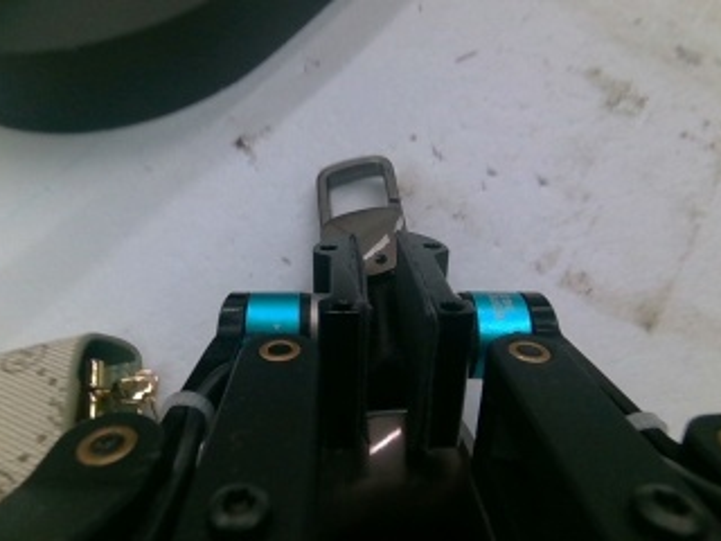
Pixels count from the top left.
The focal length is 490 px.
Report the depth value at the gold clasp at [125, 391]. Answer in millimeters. Approximately 103 millimeters
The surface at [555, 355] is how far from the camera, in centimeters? Approximately 7.5 centimeters
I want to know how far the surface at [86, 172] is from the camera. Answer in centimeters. Approximately 14.5 centimeters
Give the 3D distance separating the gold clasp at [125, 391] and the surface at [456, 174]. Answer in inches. Approximately 4.1 inches
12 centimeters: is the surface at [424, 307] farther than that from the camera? No
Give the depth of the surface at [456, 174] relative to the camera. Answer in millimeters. Approximately 143 millimeters
